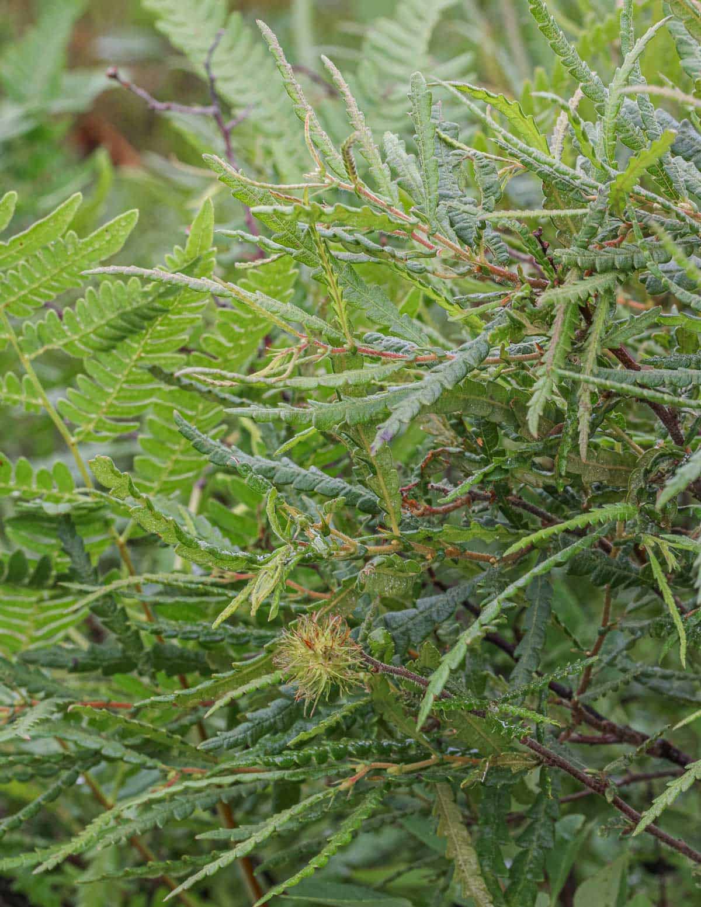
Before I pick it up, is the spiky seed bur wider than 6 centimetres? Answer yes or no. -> no
